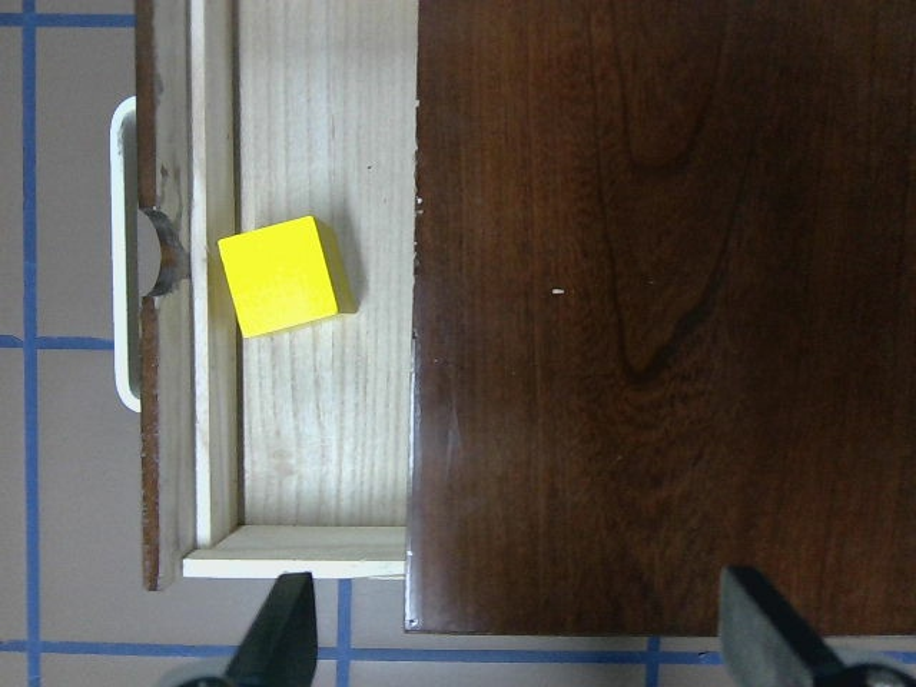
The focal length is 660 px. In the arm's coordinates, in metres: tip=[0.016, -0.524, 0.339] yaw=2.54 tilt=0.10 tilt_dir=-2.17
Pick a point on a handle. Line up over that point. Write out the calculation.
Handle: pixel (122, 136)
Going straight down, the gripper lands at: (492, 471)
Gap right in the picture: about -0.188 m
Gap up in the picture: about 0.167 m
Picture right, in the arm's axes = (cos(yaw), sin(yaw)) = (cos(2.54), sin(2.54)) = (-0.824, 0.566)
Picture up, in the arm's axes = (-sin(yaw), cos(yaw)) = (-0.566, -0.824)
Move = gap right * picture right + gap up * picture up = -0.188 * (-0.824, 0.566) + 0.167 * (-0.566, -0.824) = (0.060, -0.244) m
New position = tip + move = (0.016, -0.524) + (0.060, -0.244) = (0.076, -0.768) m
Distance to move = sqrt(0.060^2 + (-0.244)^2) = 0.251 m
Lined up before moving (within 0.02 m)? 0.251 >= 0.02, so no
